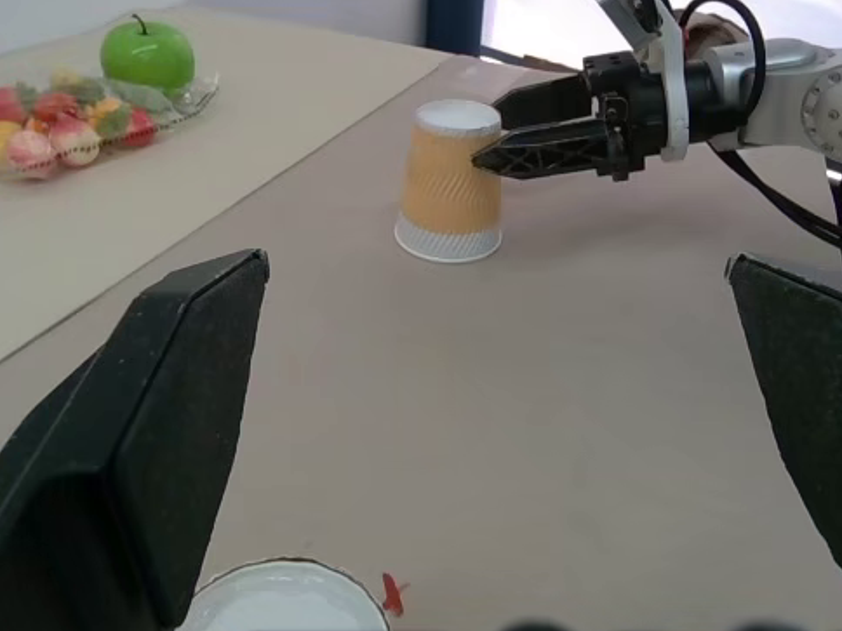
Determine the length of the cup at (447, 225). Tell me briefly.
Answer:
Estimated 4 inches.
